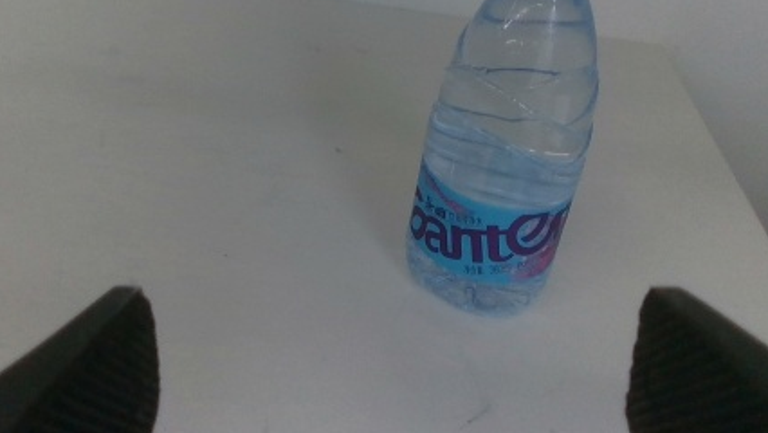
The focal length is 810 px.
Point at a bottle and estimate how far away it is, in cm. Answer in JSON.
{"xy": [511, 119], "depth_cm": 30.0}
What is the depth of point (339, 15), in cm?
61.7
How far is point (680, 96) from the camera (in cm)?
57.8
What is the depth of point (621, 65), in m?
0.61
